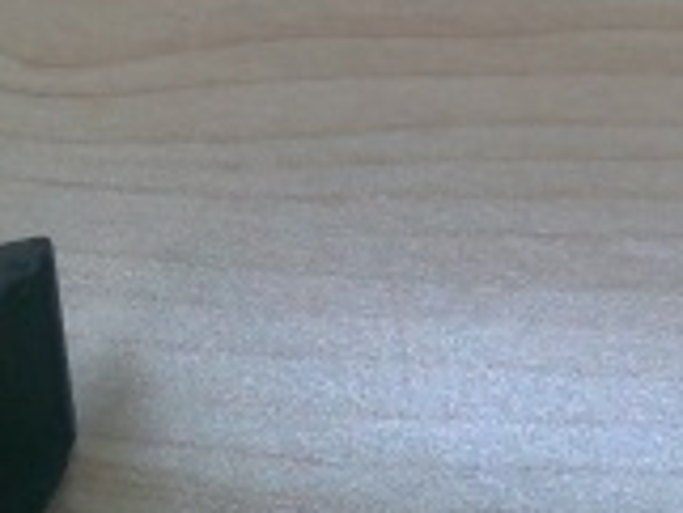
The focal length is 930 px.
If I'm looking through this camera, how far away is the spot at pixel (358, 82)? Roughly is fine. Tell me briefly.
Roughly 0.12 m.
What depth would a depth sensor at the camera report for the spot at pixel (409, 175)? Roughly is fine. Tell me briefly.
It's 0.11 m away.
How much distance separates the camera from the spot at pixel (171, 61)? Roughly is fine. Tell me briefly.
I'd estimate 0.12 m.
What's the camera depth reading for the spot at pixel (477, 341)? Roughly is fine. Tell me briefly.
0.10 m from the camera.
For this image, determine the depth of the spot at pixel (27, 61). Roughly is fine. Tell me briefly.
Somewhere near 0.12 m.
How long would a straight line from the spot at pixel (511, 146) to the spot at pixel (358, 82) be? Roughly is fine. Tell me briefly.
0.02 m
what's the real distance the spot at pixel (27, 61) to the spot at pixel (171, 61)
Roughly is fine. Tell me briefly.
Just about 0.02 m.
